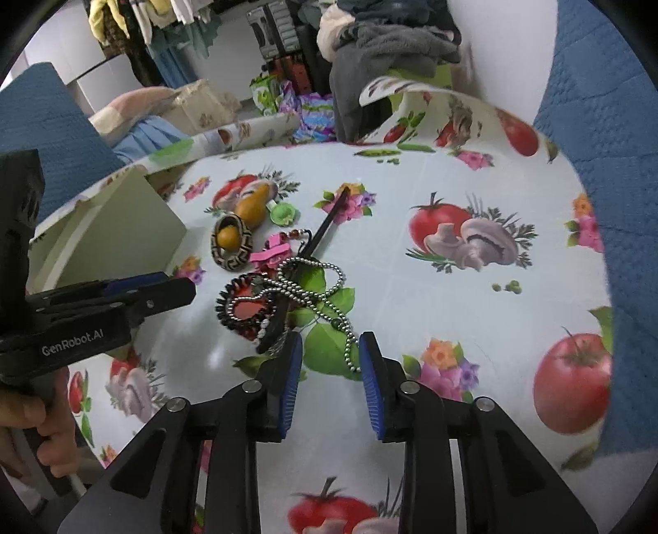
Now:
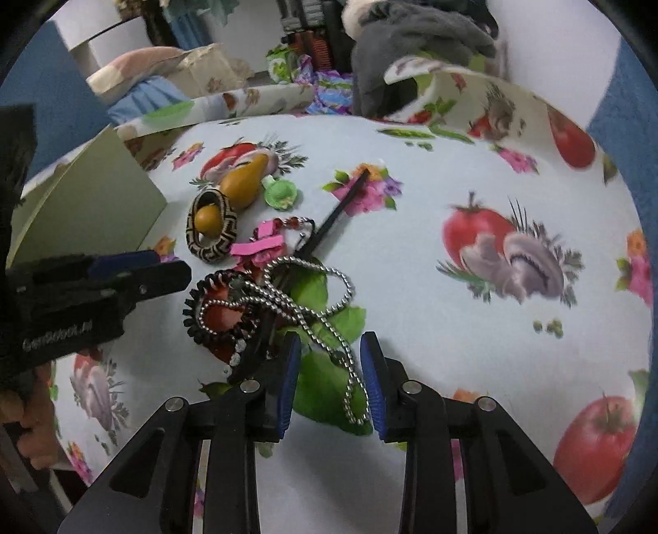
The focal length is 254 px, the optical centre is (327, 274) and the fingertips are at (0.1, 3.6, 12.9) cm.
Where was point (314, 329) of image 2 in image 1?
[318, 307]
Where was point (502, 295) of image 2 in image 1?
[462, 267]
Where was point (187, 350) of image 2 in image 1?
[221, 336]
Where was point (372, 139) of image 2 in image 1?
[350, 161]
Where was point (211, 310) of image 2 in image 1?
[238, 305]
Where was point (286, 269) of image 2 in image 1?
[293, 266]
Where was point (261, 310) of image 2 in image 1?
[278, 298]
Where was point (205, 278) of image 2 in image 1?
[231, 282]
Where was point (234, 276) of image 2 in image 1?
[254, 277]
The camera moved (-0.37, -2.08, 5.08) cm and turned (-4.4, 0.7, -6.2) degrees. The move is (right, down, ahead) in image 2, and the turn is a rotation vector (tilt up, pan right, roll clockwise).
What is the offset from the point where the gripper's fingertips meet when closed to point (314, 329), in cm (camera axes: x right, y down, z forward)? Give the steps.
Match in image 1: (318, 307)
Lens distortion: small
Corrected for the turn = (318, 307) rotated by (4.4, -0.7, 6.2) degrees = (313, 286)
Parallax in y = 286 − 329 = -43 px
Pixels from centre = 286 − 274 = 12 px
Depth = (focal length × move down − pixels from centre × move ahead) / parallax = (254 × (-2.08) − 12 × 5.08) / (-43) = (-528.32 − 60.96) / (-43) = -589.28 / (-43) = 13.7 cm
Right of the camera = (x − centre x) × depth / focal length = (314 − 327) × 13.7 / 254 = -0.7 cm
Down from the camera = (y − centre y) × depth / focal length = (329 − 274) × 13.7 / 254 = 3.0 cm
Offset = (right, down, depth) − fingertips = (-0.7, 3.0, 13.7) − (0.1, 3.6, 12.9) = (-0.8, -0.6, 0.8) cm
Between the fingers? maybe
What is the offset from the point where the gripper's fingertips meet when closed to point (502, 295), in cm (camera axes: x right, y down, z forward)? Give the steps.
Match in image 1: (462, 267)
Lens distortion: too large to triangulate
Depth ≈ 12.7 cm
Right of the camera ≈ 10.7 cm
Down from the camera ≈ 1.3 cm
Offset = (right, down, depth) − fingertips = (10.7, 1.3, 12.7) − (0.1, 3.6, 12.9) = (10.6, -2.3, -0.2) cm
Between the fingers? no
